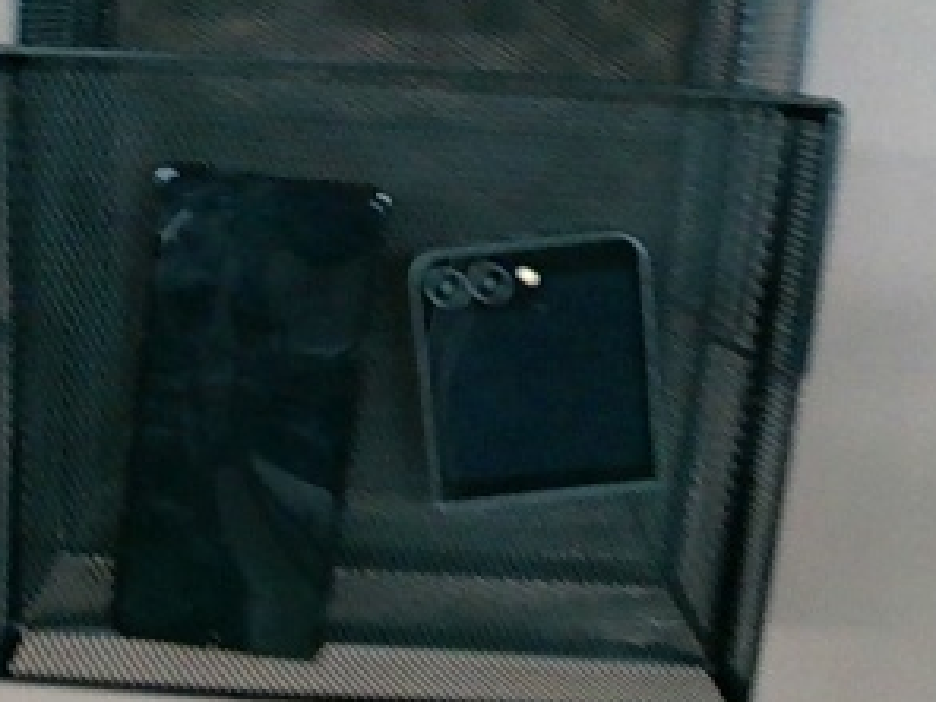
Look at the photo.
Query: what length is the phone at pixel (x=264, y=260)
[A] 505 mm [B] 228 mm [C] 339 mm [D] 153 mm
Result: D
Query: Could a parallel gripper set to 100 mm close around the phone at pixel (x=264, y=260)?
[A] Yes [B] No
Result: A
